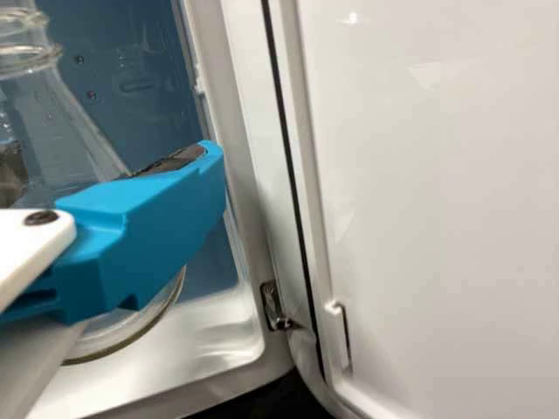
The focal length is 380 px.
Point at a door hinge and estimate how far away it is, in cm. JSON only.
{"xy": [278, 322], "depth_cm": 21.2}
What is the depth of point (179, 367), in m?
0.242
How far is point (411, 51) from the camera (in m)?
0.109
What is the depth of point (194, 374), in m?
0.234
